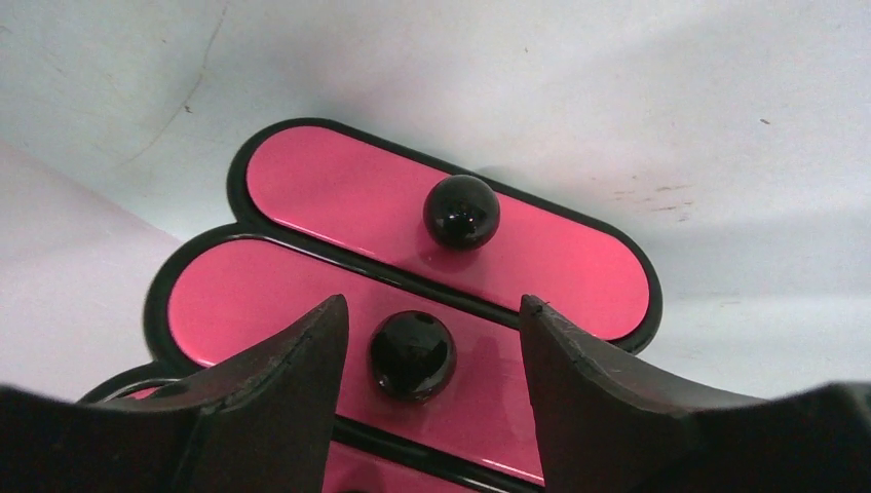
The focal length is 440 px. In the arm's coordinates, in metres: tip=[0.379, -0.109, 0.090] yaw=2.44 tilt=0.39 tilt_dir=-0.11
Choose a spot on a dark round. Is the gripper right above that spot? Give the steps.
Dark round: pixel (461, 205)
Where the gripper would land: (463, 216)
Gap right in the image ≈ -0.002 m
Gap up in the image ≈ 0.002 m
Image right, in the arm's axes = (cos(yaw), sin(yaw)) = (cos(2.44), sin(2.44)) = (-0.764, 0.645)
Image up, in the arm's axes = (-sin(yaw), cos(yaw)) = (-0.645, -0.764)
Move = gap right × image right + gap up × image up = -0.002 × (-0.764, 0.645) + 0.002 × (-0.645, -0.764) = (0.000, -0.003) m
New position = tip + move = (0.379, -0.109) + (0.000, -0.003) = (0.379, -0.112) m
Distance to move = √(0.000² + (-0.003)²) = 0.003 m
Lined up (within 0.02 m)? 0.003 < 0.02, so yes
